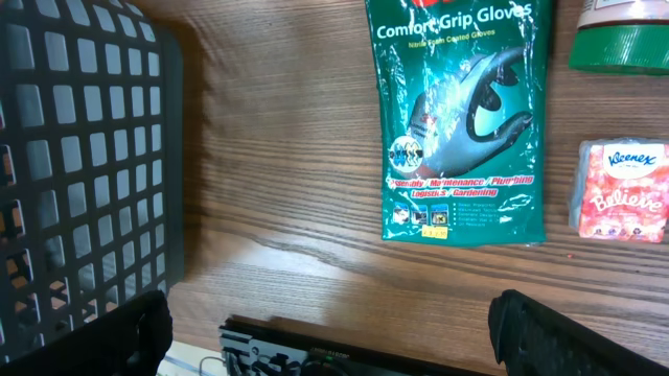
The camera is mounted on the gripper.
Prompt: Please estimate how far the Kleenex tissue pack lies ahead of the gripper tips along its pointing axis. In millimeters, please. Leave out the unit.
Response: 148

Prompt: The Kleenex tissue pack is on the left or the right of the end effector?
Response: right

